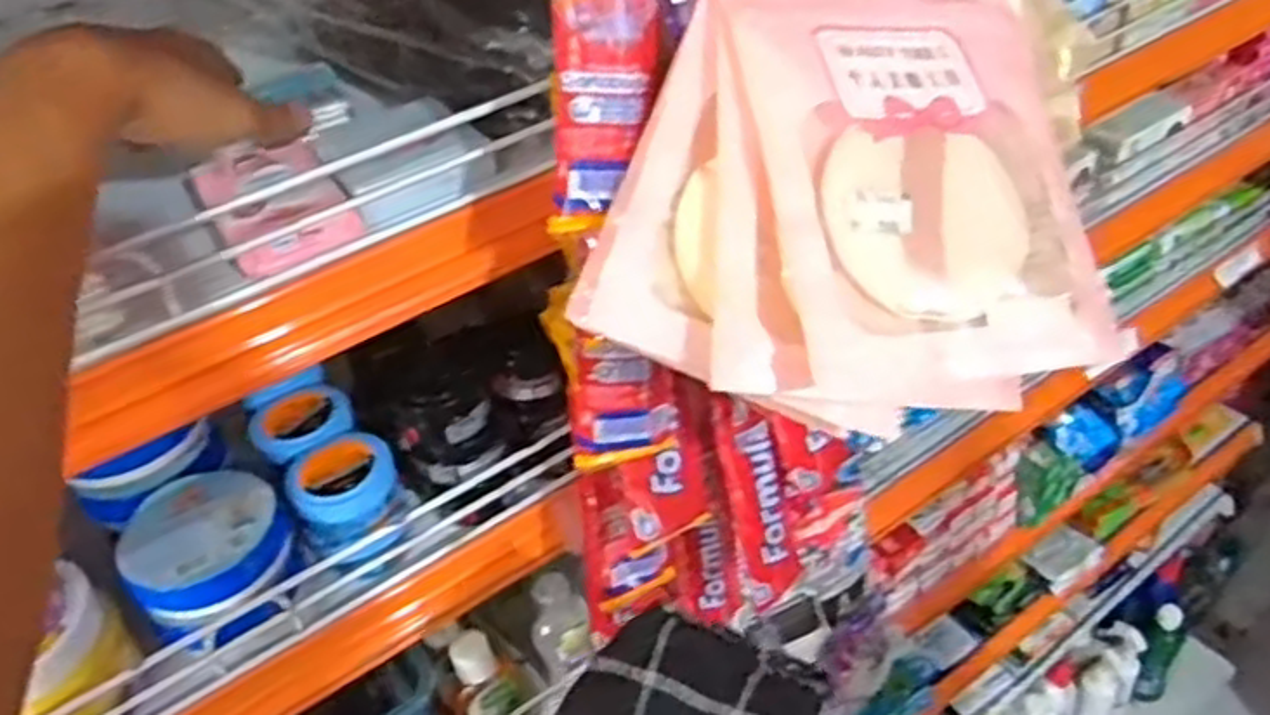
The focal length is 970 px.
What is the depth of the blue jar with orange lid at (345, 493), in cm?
52.2
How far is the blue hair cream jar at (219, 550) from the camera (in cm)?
49.0
